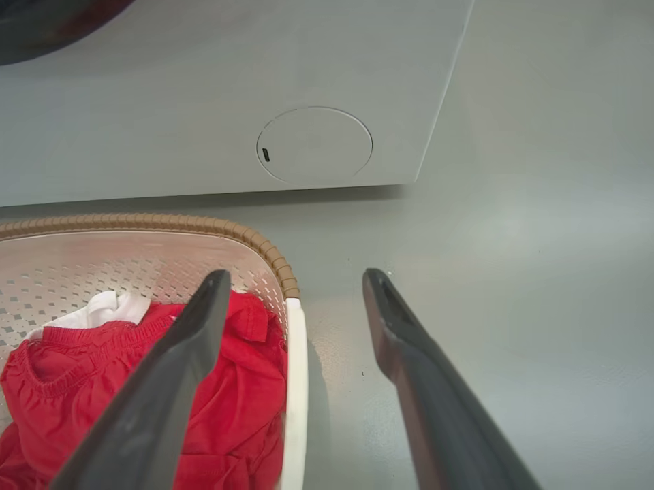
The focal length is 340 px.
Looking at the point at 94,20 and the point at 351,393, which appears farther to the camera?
the point at 351,393

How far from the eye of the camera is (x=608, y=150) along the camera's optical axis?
461 mm

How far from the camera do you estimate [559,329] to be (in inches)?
13.39

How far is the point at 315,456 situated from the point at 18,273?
29.7cm

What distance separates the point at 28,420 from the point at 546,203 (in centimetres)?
57.1

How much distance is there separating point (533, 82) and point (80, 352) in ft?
2.236

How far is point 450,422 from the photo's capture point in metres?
0.061

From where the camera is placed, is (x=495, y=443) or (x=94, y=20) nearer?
(x=495, y=443)

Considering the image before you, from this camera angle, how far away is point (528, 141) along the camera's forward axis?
0.474m

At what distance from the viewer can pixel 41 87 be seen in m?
0.236

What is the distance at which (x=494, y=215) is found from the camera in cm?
41.2

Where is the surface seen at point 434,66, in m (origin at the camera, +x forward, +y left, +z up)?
(0.257, -0.078, 0.129)

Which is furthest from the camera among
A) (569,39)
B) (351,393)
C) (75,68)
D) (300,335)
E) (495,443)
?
(569,39)

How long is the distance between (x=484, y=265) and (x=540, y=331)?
0.086 meters

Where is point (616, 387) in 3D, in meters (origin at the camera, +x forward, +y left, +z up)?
(0.310, -0.271, -0.133)

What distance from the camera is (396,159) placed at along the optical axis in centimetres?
34.0

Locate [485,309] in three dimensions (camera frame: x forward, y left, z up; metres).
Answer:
(0.353, -0.164, -0.067)

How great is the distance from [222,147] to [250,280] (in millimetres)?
126

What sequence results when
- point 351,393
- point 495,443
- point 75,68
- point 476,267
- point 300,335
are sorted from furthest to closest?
point 476,267 → point 351,393 → point 75,68 → point 300,335 → point 495,443

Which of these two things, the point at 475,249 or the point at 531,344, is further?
the point at 475,249

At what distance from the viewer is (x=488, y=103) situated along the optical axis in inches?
20.23

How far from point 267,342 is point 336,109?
7.93 inches

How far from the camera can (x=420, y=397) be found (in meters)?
0.068
